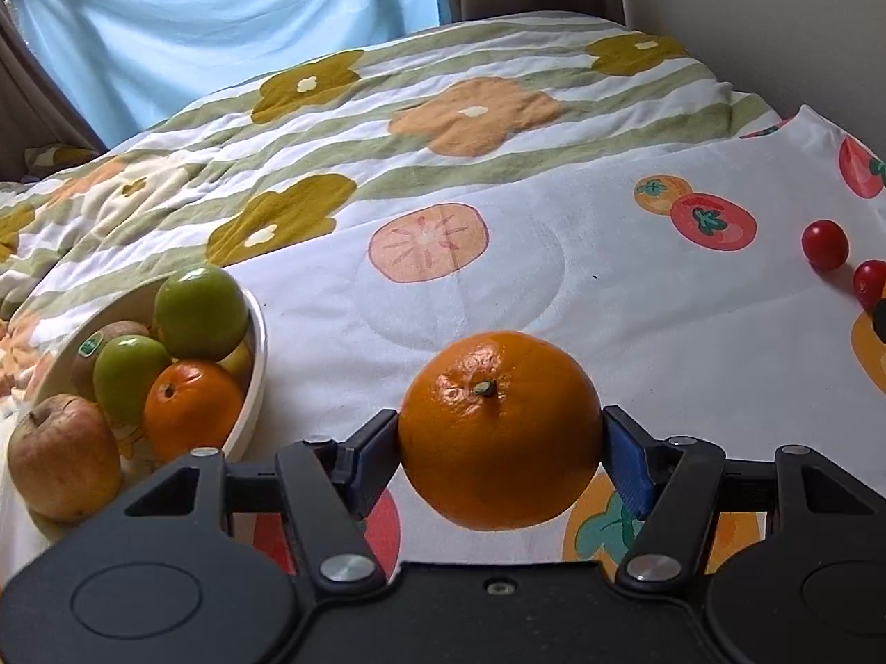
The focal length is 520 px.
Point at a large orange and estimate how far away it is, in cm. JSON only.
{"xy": [500, 426], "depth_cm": 12.1}
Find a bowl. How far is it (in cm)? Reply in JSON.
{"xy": [136, 304], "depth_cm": 29.1}
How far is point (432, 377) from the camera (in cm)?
13.5
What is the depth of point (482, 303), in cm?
29.5
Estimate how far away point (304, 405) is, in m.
0.257
